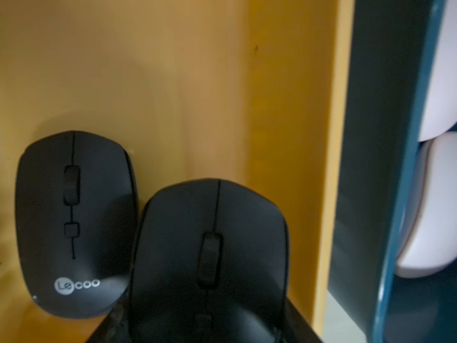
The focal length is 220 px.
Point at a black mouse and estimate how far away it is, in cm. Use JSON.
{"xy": [76, 195], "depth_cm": 10.1}
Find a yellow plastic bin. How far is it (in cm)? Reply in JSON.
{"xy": [209, 80], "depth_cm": 11.9}
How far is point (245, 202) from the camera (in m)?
0.08
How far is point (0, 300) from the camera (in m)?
0.11
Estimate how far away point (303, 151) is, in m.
0.09
